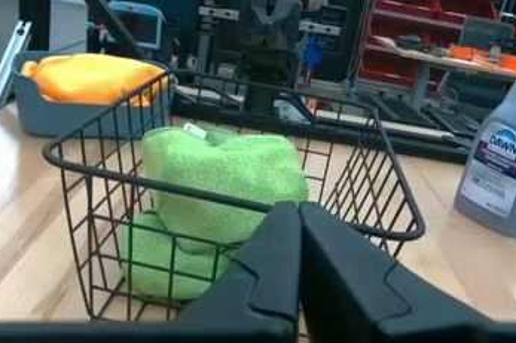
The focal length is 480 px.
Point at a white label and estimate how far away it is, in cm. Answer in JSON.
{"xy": [494, 174], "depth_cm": 54.0}
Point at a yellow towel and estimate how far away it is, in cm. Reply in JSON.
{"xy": [88, 77], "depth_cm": 59.6}
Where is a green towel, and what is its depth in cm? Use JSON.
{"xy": [237, 165], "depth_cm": 35.0}
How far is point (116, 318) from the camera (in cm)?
32.5
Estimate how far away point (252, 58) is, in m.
0.722
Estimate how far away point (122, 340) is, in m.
0.034
